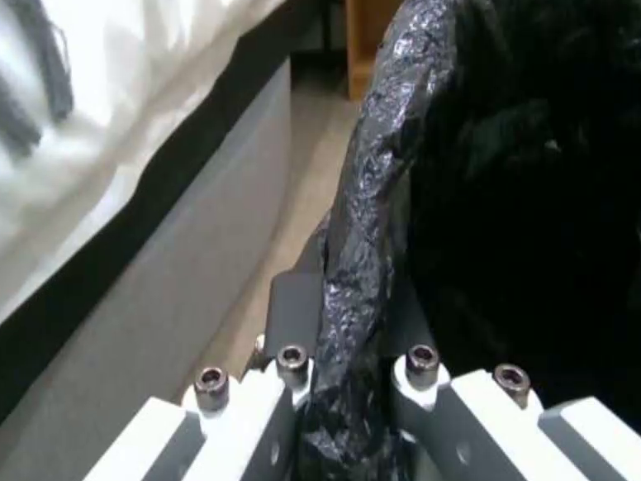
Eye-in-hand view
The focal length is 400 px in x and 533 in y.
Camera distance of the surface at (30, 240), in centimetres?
24.7 centimetres.
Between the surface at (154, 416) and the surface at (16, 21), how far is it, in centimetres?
23.0 centimetres.
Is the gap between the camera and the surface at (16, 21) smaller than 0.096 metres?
No.
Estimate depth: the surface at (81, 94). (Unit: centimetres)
26.8 centimetres.
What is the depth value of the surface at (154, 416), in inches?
3.3 inches.
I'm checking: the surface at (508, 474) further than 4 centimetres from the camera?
Yes.
